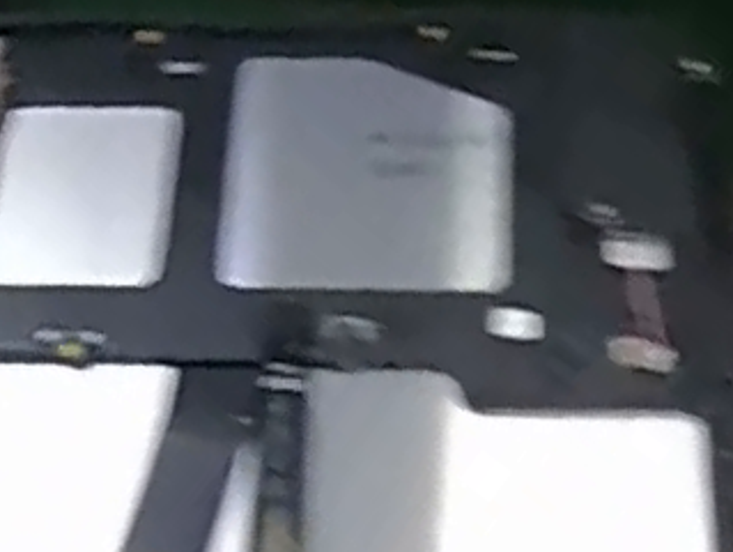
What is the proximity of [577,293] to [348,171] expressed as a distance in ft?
0.133

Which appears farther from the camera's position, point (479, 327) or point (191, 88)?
point (191, 88)

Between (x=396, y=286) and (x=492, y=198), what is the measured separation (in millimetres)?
20

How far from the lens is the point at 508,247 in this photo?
0.677 ft

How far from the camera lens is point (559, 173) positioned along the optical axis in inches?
8.26

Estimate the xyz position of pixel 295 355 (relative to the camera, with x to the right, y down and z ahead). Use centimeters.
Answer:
(-1.0, 1.1, 20.0)

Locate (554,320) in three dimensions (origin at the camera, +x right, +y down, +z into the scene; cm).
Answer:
(2.7, 0.6, 20.1)

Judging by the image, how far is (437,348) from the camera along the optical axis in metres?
0.202

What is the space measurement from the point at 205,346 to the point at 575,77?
7.0cm

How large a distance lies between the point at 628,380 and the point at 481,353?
21 millimetres

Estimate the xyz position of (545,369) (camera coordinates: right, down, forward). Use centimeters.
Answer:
(2.5, 1.3, 20.0)

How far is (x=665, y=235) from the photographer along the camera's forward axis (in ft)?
0.667

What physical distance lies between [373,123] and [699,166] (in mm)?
50

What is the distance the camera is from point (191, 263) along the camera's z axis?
8.29 inches

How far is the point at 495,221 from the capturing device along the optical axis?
8.22 inches

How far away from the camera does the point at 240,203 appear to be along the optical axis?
21.4cm

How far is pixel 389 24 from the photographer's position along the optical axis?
0.227m

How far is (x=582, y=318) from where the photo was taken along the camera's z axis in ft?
0.657

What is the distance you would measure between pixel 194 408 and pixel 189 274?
0.82 inches

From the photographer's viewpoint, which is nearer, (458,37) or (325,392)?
(325,392)
